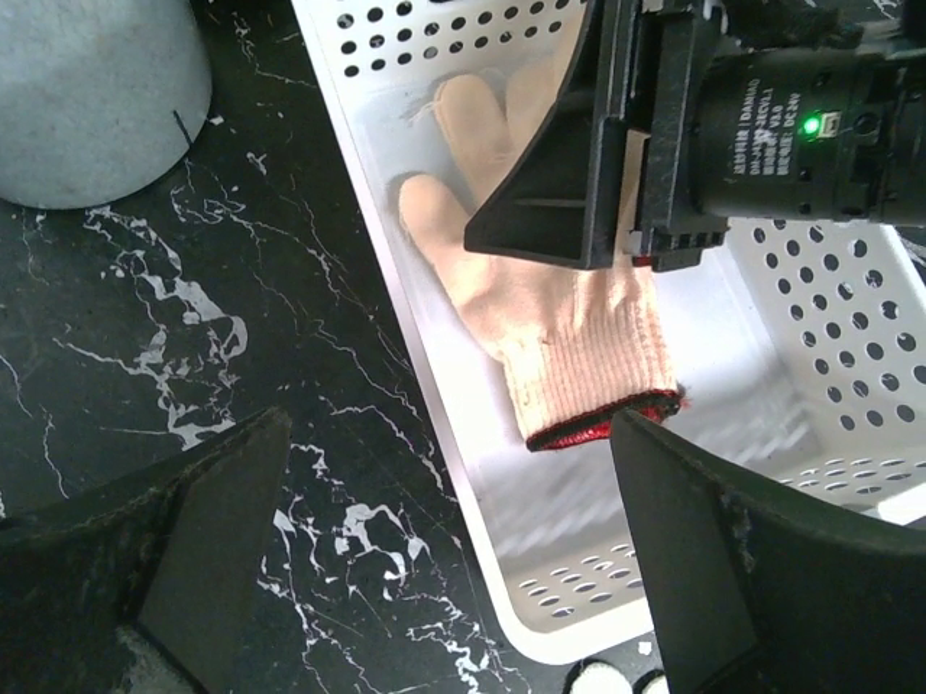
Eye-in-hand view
The white perforated plastic basket at 796,326 within 11 centimetres of the fingers' ends? no
What is the distance between the camera and the cream glove at 573,336? approx. 26.3 centimetres
L/R offset to the cream glove at 573,336 from the tips? right: 5.6 centimetres
